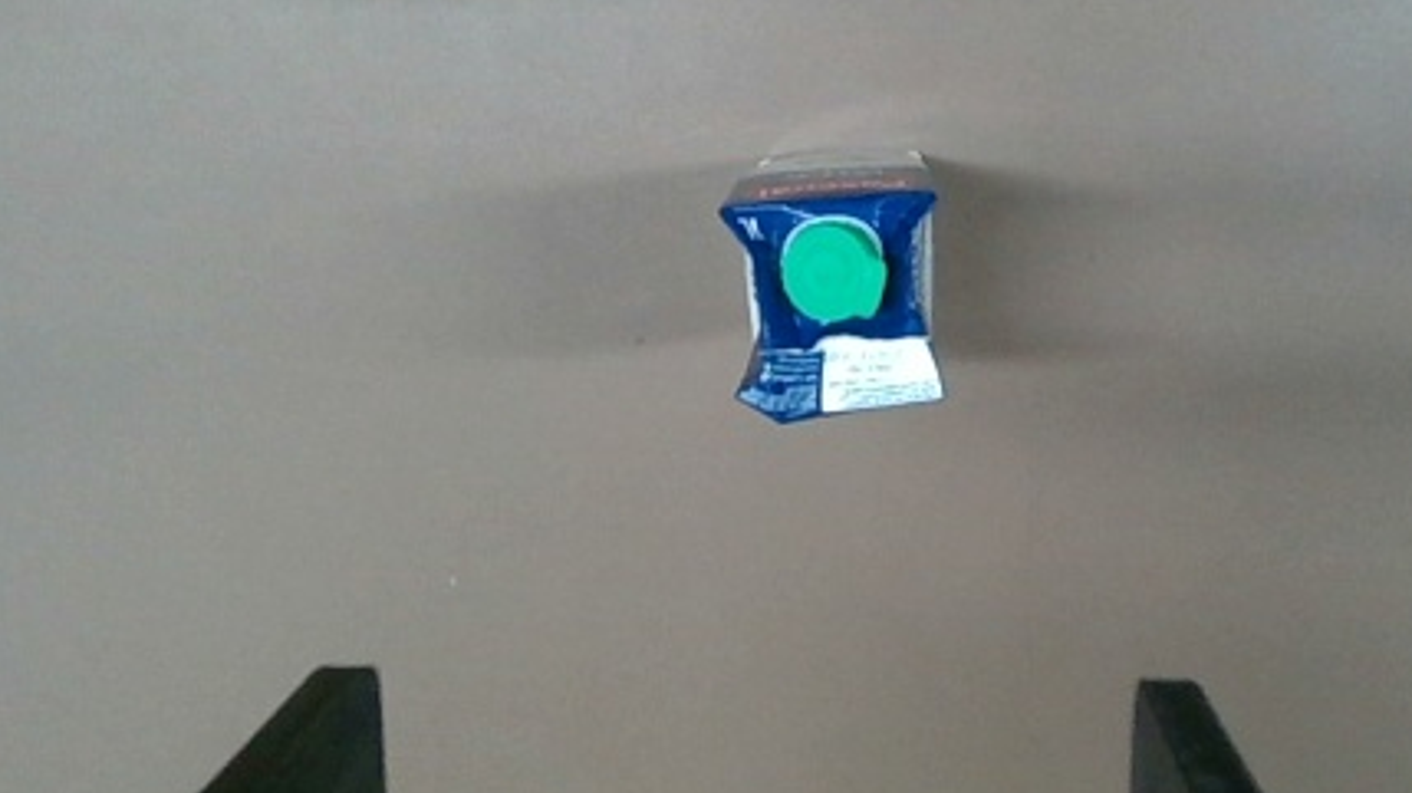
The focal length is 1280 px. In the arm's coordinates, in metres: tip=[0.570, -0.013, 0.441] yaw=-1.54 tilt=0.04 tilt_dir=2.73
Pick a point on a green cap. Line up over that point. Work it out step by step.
Green cap: pixel (834, 268)
Going straight down, the gripper lands at: (820, 368)
Error right in the picture ≈ 0.005 m
Error up in the picture ≈ 0.033 m
Picture right, in the arm's axes = (cos(yaw), sin(yaw)) = (cos(-1.54), sin(-1.54)) = (0.031, -1.000)
Picture up, in the arm's axes = (-sin(yaw), cos(yaw)) = (1.000, 0.031)
Move = error right · picture right + error up · picture up = 0.005 · (0.031, -1.000) + 0.033 · (1.000, 0.031) = (0.033, -0.004) m
New position = tip + move = (0.570, -0.013) + (0.033, -0.004) = (0.603, -0.017) m
Length of the move = √(0.033² + (-0.004)²) = 0.033 m
Lined up to begin with (within 0.02 m)? 0.033 ≥ 0.02, so no
